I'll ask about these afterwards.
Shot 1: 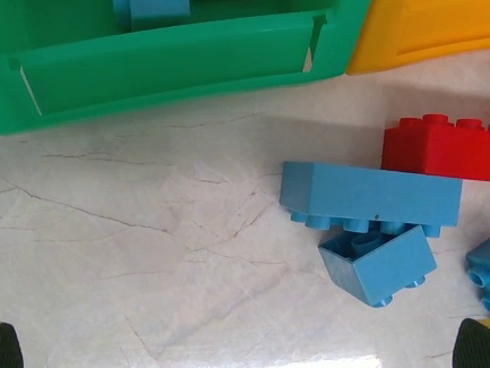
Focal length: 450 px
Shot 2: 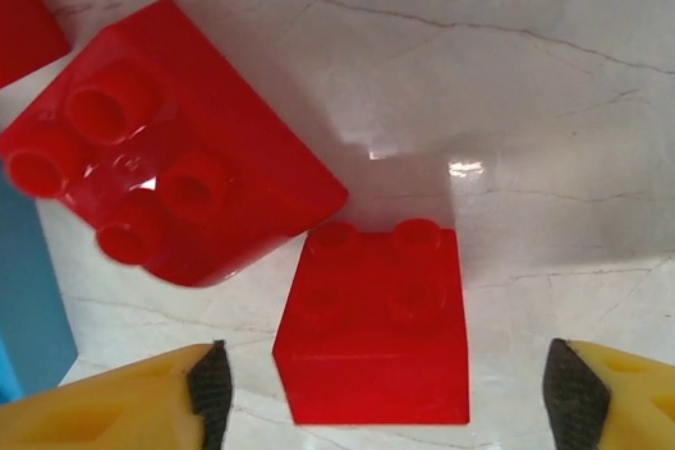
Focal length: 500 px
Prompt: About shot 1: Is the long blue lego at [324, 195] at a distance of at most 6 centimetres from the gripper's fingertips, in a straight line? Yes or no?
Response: No

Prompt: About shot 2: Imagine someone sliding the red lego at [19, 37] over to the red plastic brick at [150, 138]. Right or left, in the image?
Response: Right

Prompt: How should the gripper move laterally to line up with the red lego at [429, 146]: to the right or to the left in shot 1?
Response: Right

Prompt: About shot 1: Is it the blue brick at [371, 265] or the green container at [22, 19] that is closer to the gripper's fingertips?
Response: The blue brick

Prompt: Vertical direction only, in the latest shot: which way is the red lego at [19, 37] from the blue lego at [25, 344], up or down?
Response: Up

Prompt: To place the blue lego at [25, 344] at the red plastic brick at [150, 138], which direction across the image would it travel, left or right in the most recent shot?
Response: Right

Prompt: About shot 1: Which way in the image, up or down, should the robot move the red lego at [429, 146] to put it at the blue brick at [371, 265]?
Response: Down

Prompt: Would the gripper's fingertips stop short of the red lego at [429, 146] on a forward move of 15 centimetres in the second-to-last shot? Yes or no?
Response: No

